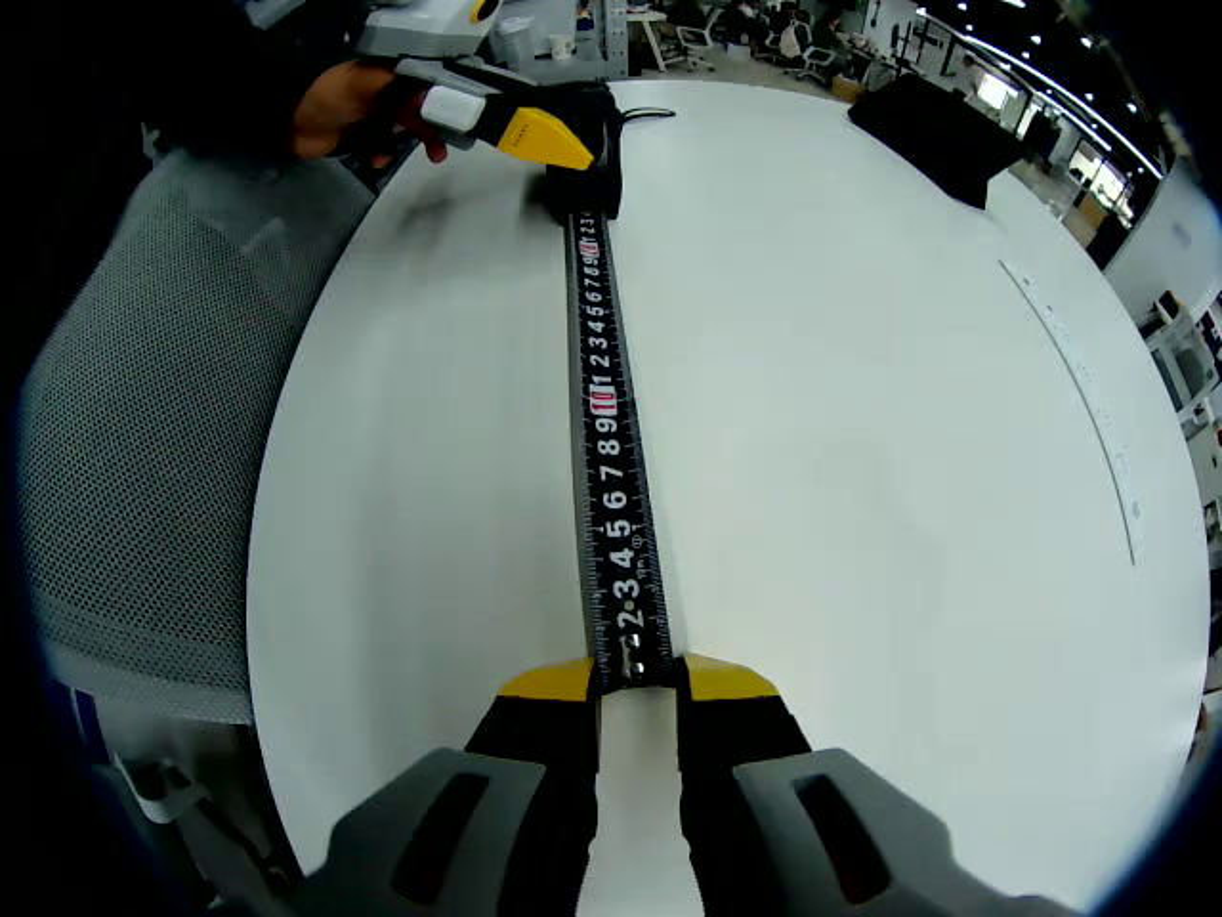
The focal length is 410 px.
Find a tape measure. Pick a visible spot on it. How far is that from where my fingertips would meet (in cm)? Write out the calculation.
Where the fingertips would meet: pixel (638, 654), depth: about 12.5 cm
Tape measure: pixel (617, 543), depth: about 13.3 cm
Forward = object depth - fingertip depth = 13.3 - 12.5 = 0.8 cm
Right of the fingertips: about -0.7 cm
Down from the fingertips: about -3.7 cm
Total distance = sqrt(forward^2 + right^2 + down^2) = sqrt(0.8^2 + (-0.7)^2 + (-3.7)^2) = 3.8 cm
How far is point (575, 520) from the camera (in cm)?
14.5
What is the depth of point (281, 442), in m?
0.170
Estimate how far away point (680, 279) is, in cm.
19.2
